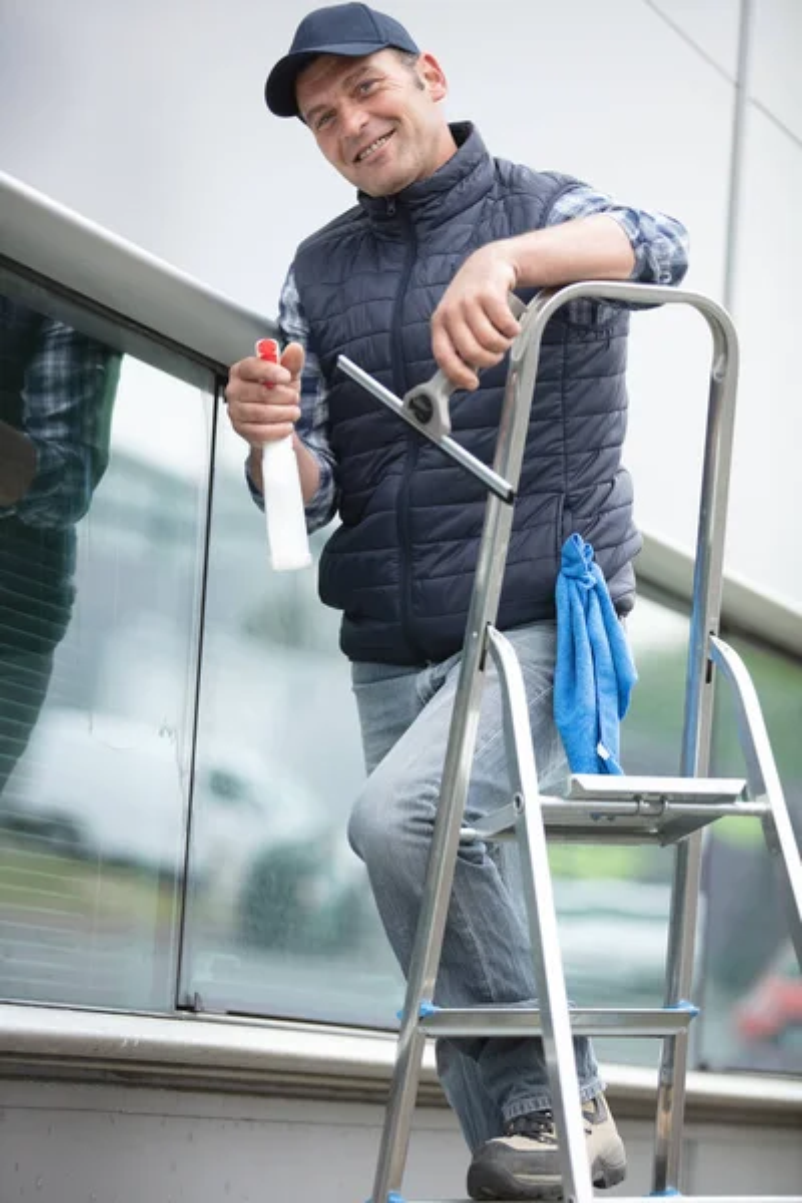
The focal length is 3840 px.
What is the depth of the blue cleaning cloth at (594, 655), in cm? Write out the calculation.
Edges: (579, 535), (579, 775)
Physical size ≈ 32.7 cm
Apparent size = 775 - 535 = 240 px
Distance = focal length * physical size / apparent size = 3840 * 32.7 / 240 = 523.2 cm
